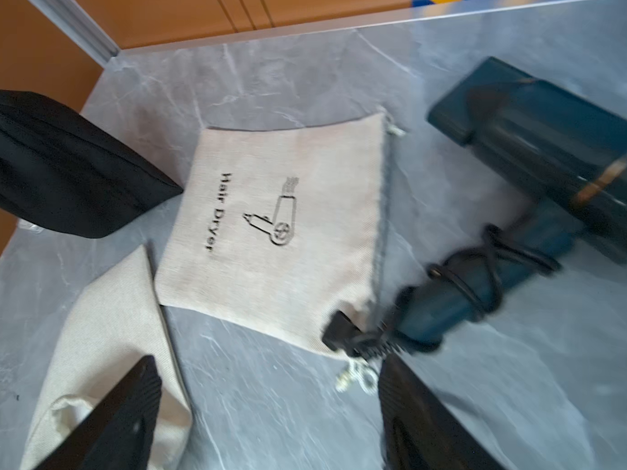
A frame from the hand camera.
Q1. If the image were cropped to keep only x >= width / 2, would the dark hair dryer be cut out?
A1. No.

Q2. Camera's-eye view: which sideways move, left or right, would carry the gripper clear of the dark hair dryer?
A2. Left.

